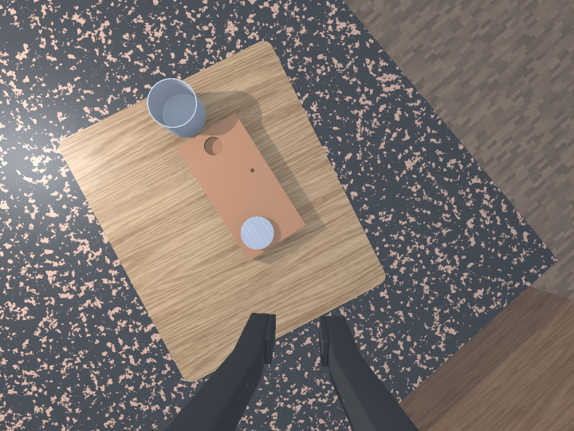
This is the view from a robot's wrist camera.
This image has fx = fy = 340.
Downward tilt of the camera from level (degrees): 87
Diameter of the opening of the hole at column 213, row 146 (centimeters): 2.5
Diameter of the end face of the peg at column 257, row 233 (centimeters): 4.5
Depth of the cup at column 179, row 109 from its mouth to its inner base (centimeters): 5.5
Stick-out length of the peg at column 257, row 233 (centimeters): 0.7
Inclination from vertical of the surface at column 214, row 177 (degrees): 90
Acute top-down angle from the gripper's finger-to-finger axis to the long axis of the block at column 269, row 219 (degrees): 56
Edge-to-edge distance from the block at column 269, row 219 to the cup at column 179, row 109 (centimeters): 0.9
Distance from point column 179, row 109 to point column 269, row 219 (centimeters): 19.7
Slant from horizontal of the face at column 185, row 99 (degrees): 0
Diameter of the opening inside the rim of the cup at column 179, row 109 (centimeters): 5.8
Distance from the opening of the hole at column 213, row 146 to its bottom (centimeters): 0.8
